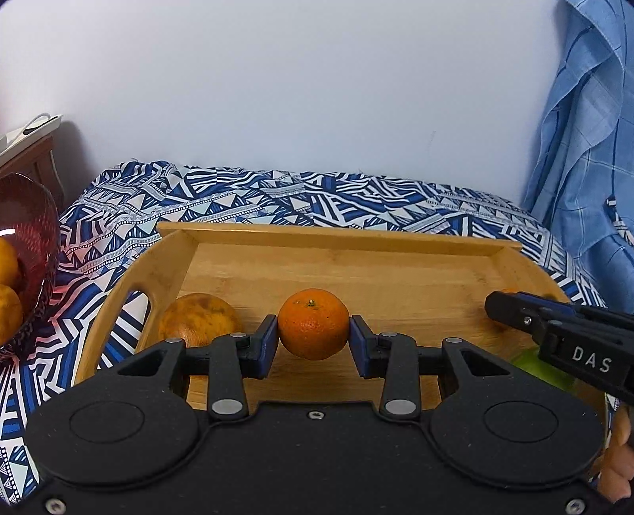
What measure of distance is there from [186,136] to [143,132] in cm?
8.9

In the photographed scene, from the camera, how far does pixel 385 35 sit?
356 mm

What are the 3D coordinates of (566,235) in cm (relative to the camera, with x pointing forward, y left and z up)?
(41.5, -48.6, 2.4)

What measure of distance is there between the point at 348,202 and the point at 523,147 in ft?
1.386

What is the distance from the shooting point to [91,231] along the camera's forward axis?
0.982ft

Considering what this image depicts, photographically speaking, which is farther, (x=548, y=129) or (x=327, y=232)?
(x=548, y=129)

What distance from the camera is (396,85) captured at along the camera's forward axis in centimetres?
40.9

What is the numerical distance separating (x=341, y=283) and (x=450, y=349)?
0.151 meters

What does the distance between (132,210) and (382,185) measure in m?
0.360

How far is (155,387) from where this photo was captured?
61 mm

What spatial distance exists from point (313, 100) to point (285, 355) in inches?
15.29

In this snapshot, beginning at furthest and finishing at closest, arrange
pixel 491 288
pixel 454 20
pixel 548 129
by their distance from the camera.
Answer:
pixel 548 129 → pixel 454 20 → pixel 491 288

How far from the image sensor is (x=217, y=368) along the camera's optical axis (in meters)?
0.076

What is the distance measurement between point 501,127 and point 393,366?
1.840 feet

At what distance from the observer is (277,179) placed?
439 mm

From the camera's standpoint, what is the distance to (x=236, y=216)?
1.079ft

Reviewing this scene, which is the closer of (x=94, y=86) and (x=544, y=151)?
(x=94, y=86)

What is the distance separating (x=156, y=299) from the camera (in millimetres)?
197

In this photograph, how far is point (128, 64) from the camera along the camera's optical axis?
34.9cm

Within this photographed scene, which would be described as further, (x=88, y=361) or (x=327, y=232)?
(x=327, y=232)

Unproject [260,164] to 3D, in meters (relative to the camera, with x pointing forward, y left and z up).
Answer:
(0.488, 0.093, 0.144)

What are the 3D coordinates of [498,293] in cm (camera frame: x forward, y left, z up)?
(16.6, -12.1, -2.9)

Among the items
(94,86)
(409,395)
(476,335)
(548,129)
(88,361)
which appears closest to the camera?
(409,395)
